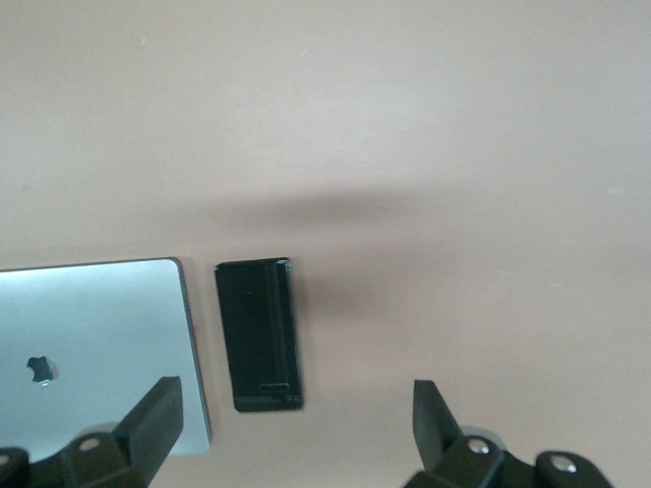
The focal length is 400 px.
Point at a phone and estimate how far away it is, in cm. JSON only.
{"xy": [259, 332], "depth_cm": 38.2}
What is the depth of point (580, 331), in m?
0.383
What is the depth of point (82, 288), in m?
0.373
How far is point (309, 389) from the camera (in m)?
0.403
